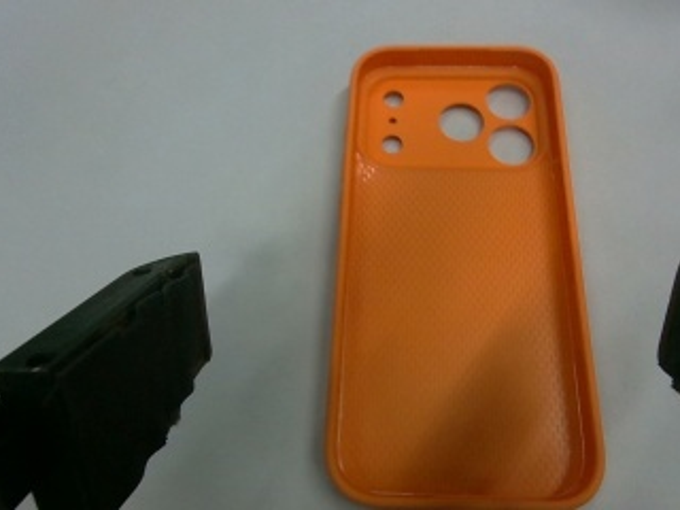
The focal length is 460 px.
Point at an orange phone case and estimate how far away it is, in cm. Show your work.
Location: (464, 413)
Edge pixels: (338, 277), (581, 277)
Size in the image = 581 - 338 = 243 px
Real size ≈ 7.6 cm
Distance from the camera = focal length · real size / size in the image = 460 · 7.6 / 243 = 14.4 cm
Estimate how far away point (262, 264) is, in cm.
15.5
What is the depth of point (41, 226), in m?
0.163
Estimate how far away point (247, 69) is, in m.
0.187
